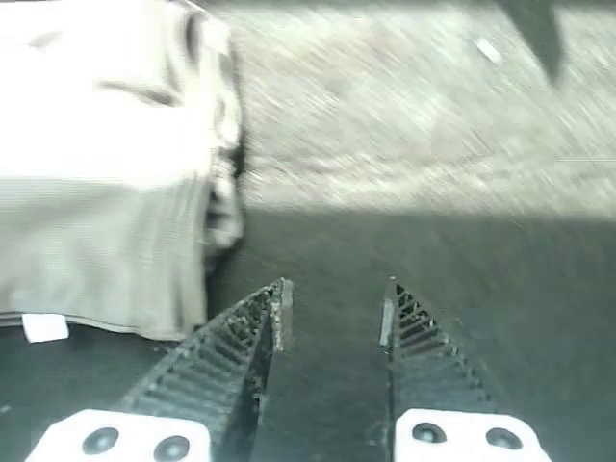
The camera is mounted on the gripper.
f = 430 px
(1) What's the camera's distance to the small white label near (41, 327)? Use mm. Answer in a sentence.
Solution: Along the camera's viewing axis, the small white label near (41, 327) is 218 millimetres out.
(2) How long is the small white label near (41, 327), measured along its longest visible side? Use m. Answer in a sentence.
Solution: The longest visible dimension of the small white label near (41, 327) is 0.022 metres.
